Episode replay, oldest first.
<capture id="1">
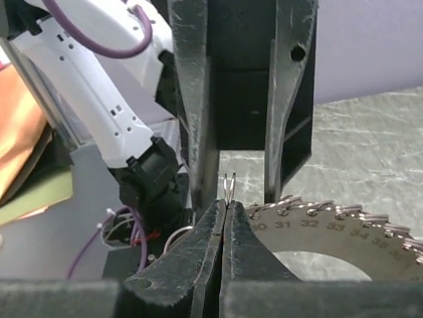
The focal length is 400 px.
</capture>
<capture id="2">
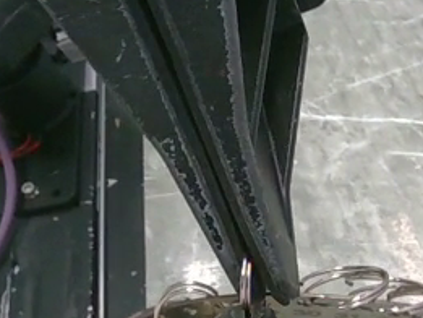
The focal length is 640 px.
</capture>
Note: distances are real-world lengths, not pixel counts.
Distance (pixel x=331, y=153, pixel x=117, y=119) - 0.185 m
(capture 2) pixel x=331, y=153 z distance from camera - 0.474 m
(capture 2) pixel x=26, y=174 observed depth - 0.521 m
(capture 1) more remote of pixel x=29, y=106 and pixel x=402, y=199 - Pixel x=29, y=106
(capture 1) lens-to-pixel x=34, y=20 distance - 0.441 m
